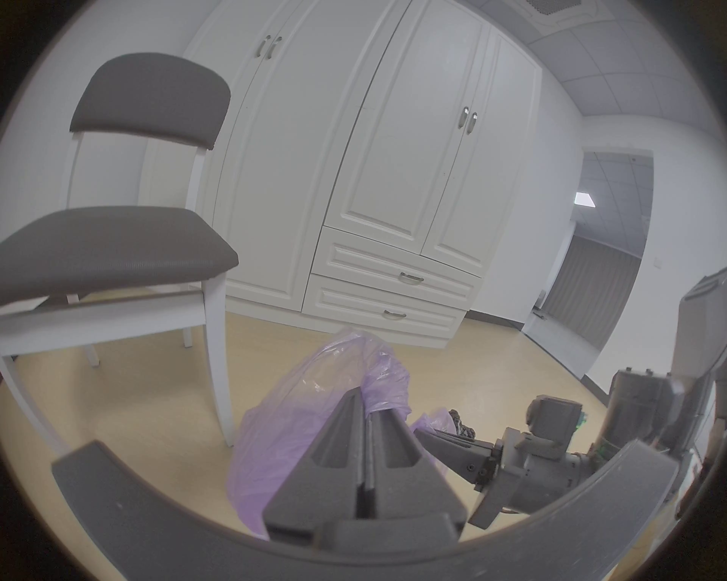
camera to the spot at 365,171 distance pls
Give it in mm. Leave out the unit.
612
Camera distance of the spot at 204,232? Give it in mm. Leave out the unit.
223
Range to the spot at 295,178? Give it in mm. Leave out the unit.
582
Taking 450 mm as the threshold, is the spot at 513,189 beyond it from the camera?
Yes.
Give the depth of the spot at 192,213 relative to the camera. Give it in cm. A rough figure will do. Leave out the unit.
31
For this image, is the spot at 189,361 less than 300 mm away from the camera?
No.
